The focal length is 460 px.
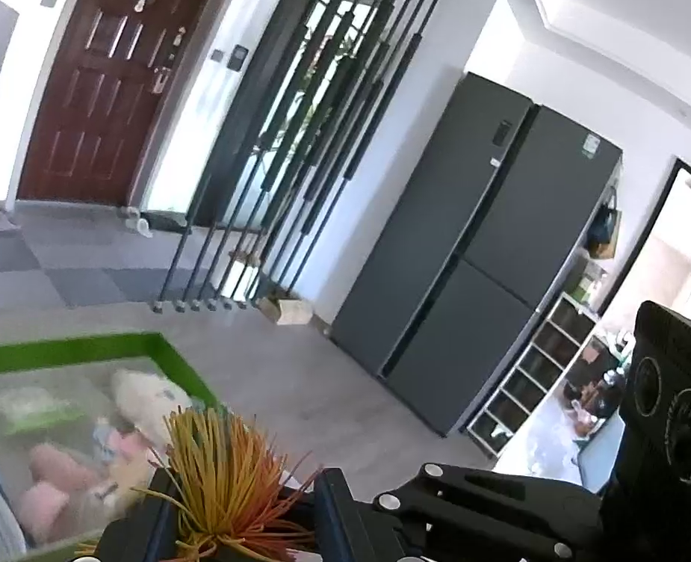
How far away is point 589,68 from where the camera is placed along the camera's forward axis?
2.29m

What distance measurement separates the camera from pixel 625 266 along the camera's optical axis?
2.25 metres

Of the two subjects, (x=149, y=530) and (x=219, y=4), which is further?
(x=219, y=4)

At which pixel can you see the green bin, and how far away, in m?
(46, 355), 0.336 m

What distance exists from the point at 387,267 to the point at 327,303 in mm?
461

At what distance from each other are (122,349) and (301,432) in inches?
57.25

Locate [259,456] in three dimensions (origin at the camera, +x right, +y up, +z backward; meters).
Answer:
(-0.022, -0.046, -0.112)

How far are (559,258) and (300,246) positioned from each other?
4.748 feet

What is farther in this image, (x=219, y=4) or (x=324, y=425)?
(x=219, y=4)

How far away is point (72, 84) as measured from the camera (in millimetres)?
2323

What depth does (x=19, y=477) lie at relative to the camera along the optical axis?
0.25m

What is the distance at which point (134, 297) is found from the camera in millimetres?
2062

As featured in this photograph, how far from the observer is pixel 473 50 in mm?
2177

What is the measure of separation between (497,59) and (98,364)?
8.954 ft

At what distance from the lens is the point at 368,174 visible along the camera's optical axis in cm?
252.1

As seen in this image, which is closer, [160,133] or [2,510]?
[2,510]

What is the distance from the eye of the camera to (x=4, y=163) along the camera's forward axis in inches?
82.67

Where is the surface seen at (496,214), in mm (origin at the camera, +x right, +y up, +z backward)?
(734, 333, -2111)
